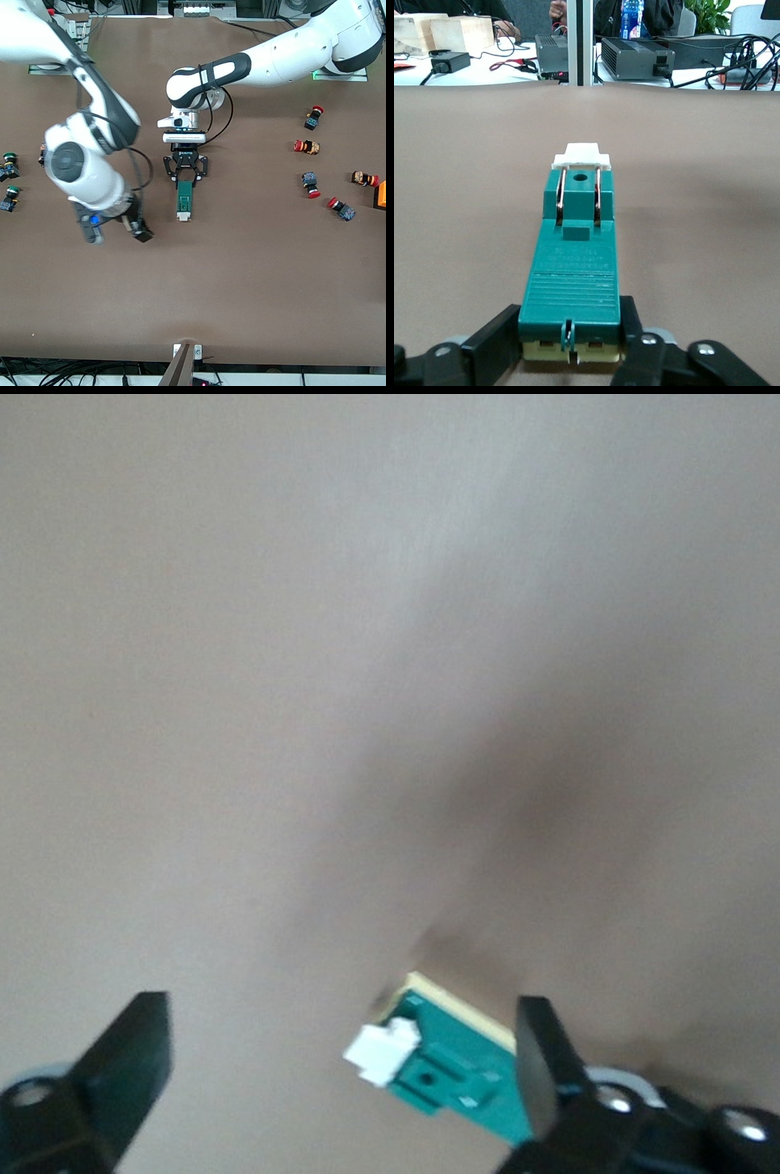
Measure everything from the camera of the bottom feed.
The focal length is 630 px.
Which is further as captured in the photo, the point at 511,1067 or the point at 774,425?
the point at 511,1067

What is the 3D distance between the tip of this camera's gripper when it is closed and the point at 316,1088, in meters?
0.260

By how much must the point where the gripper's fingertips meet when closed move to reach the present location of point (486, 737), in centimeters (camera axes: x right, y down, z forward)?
(5.8, -8.3, 14.8)

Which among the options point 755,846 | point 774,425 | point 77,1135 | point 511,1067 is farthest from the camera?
point 511,1067

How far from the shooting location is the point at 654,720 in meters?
0.298

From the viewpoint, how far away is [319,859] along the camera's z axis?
1.126 ft

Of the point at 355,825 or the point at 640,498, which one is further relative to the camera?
the point at 355,825

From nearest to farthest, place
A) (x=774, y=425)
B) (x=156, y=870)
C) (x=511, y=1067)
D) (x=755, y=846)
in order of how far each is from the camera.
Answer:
(x=774, y=425), (x=755, y=846), (x=511, y=1067), (x=156, y=870)

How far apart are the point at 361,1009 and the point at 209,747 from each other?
0.173 m

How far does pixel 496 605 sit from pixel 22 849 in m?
0.304

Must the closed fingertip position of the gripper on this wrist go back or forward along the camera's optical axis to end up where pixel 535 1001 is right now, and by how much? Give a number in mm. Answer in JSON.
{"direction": "back", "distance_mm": 20}

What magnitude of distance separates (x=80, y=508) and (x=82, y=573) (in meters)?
0.031

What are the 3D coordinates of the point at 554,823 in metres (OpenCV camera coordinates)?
(0.083, 0.020, 0.319)

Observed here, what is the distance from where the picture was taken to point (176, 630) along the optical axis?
1.049ft

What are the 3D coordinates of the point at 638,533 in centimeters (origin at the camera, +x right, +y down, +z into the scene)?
(11.0, -11.1, 27.7)

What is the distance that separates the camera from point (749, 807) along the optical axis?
0.991 ft

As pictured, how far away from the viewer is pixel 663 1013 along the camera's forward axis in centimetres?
33.9

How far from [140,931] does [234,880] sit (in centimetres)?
7.2

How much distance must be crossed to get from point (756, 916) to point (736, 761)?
3.26 inches

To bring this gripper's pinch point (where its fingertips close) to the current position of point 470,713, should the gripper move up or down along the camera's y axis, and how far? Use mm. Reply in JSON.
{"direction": "up", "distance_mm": 95}

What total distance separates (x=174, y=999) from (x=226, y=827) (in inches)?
4.81

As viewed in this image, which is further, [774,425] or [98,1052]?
[774,425]

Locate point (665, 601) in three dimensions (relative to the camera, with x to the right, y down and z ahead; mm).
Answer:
(124, -83, 283)

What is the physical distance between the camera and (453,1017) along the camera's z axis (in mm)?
337

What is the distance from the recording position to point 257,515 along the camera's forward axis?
29.9 cm

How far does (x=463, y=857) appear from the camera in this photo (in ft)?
1.085

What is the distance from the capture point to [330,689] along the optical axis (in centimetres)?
31.7
